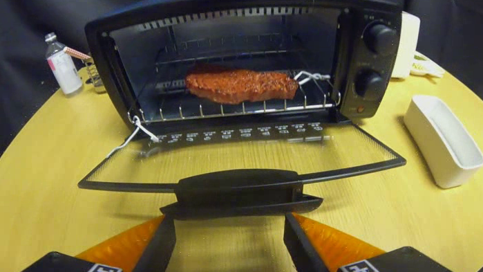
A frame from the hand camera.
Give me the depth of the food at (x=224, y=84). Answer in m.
0.248 meters
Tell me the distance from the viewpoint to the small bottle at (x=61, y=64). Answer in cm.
43.0 centimeters
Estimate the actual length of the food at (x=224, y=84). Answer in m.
0.128 meters
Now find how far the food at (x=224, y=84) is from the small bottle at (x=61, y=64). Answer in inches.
18.3 inches
